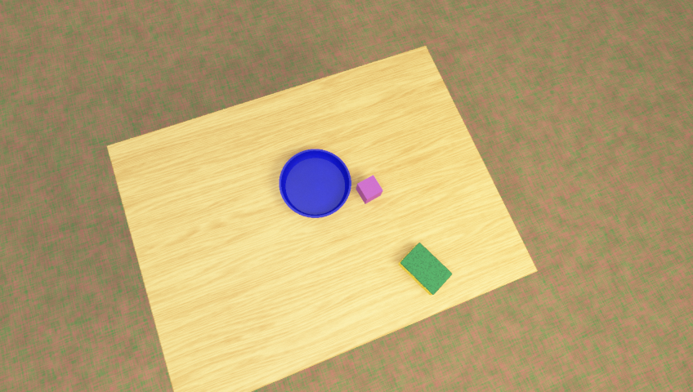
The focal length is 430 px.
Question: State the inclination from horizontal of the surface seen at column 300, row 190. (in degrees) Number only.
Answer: 0

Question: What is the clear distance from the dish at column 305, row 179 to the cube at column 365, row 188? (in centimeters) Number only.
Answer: 1.2

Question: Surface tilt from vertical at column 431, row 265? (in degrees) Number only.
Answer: 90

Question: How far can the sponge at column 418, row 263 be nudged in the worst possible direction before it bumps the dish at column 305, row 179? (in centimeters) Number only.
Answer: 15.9

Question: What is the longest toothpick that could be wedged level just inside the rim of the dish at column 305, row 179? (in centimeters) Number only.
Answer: 13.8

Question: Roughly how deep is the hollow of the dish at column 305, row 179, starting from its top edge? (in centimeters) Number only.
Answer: 2.2

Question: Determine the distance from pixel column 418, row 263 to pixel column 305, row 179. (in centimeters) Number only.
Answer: 28.7

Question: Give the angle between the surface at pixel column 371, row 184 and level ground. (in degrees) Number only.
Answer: 0

